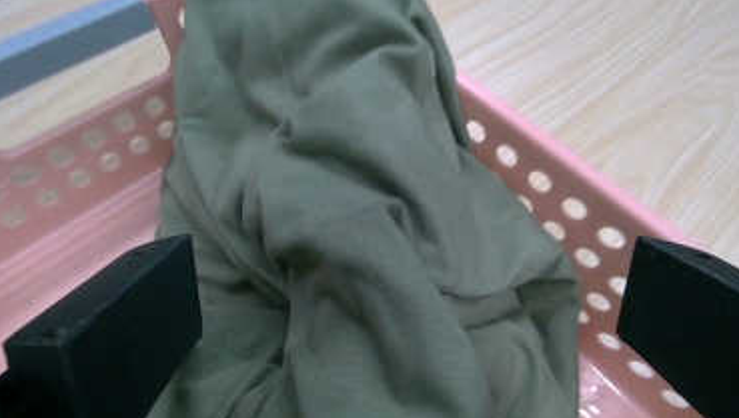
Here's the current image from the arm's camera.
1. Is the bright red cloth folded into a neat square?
The cloth is not bright red but dull green, and it is crumpled rather than neatly folded.
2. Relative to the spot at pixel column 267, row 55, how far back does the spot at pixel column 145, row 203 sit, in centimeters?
~6.8 cm
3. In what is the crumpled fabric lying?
In a pink basket
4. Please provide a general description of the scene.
A crumpled, dull green cloth lies in a pink basket with round holes in its sides. The basket rests on a surface with a light wood-grain pattern. Two black gripper fingers are visible at the left and right edges of the view.
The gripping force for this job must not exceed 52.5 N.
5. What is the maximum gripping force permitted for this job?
52.5 N
